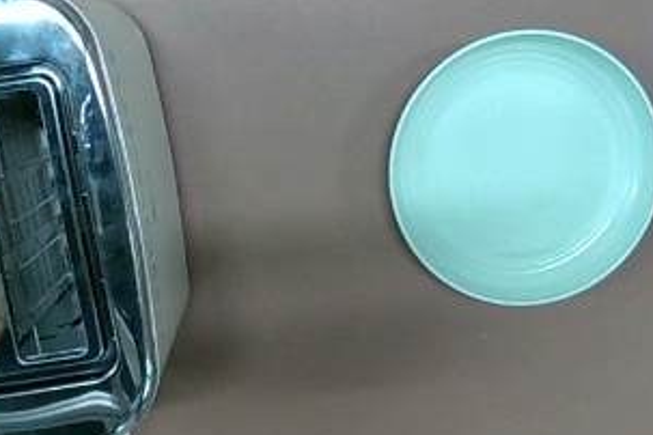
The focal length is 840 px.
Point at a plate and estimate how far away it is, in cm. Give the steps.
Position in the image: (526, 147)
Edge pixels: (525, 31), (525, 304)
Size in the image = 304 - 31 = 273 px
Physical size ≈ 19.8 cm
Depth = focal length · physical size / size in the image = 840 · 19.8 / 273 = 60.9 cm
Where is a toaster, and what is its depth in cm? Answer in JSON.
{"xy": [20, 78], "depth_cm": 40.6}
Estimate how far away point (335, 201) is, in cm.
61.1
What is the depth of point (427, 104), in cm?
59.4
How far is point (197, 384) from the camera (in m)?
0.62
